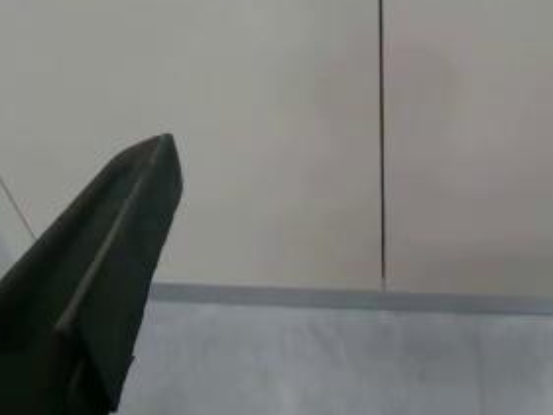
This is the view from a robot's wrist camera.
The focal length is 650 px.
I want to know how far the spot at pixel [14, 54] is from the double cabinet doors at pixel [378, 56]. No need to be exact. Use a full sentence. The estimated distance from the double cabinet doors at pixel [378, 56] to the spot at pixel [14, 54] is 30cm.
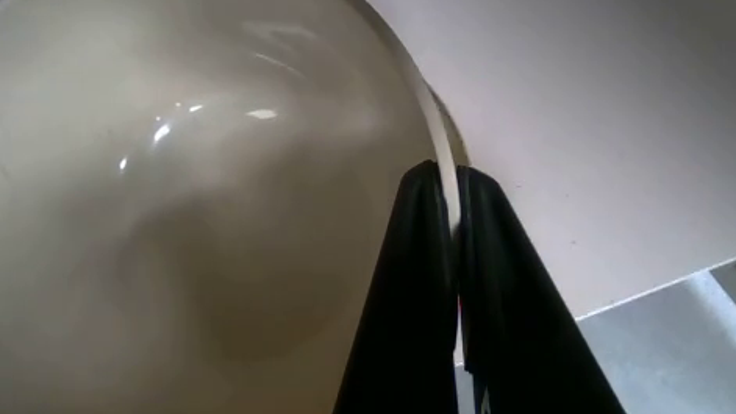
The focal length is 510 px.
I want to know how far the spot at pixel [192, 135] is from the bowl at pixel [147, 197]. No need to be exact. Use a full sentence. The estimated distance from the bowl at pixel [147, 197] to the spot at pixel [192, 135] is 3cm.
